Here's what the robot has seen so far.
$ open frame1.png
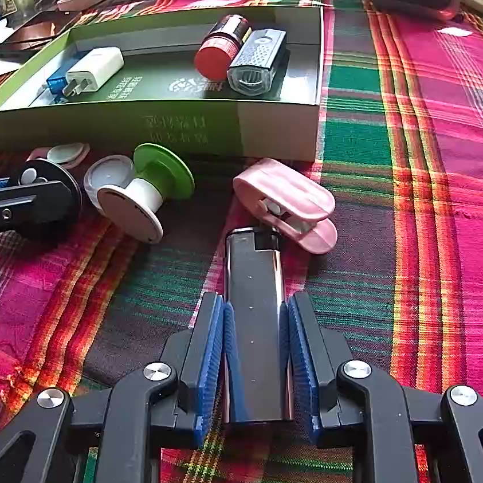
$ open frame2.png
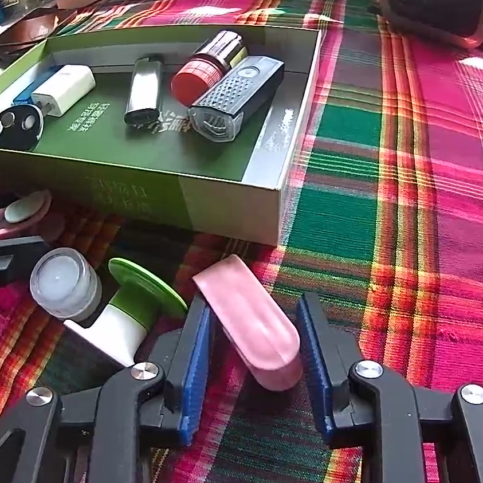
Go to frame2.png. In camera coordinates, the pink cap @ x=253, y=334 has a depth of 10.5 cm.
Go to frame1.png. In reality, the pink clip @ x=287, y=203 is 2.5 cm wide.
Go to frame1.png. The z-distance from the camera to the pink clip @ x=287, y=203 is 13.2 cm.
